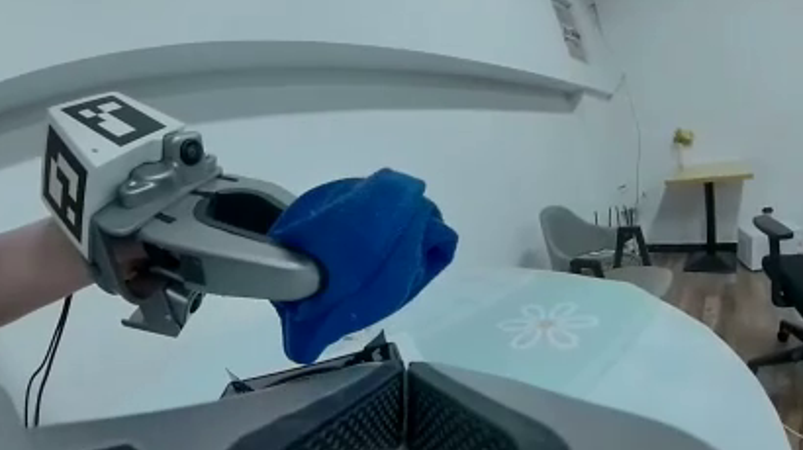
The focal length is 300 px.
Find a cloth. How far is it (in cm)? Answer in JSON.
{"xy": [378, 239], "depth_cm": 13.9}
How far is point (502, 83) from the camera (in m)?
1.44
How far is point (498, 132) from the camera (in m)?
1.39
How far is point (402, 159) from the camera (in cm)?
105.5
